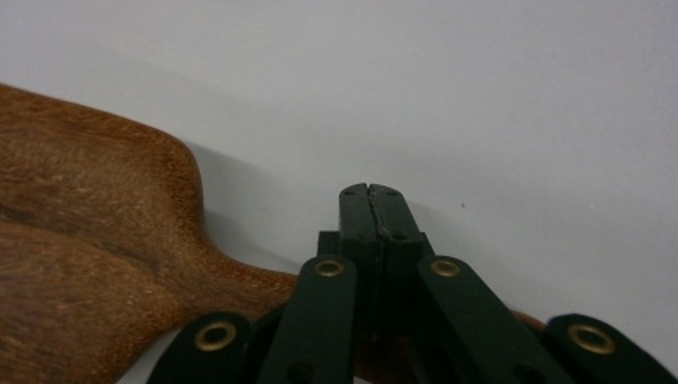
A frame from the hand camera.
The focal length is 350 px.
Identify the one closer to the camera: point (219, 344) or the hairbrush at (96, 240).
Point (219, 344).
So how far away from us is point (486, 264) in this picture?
11.4 centimeters.
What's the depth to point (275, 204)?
12.7 centimeters.
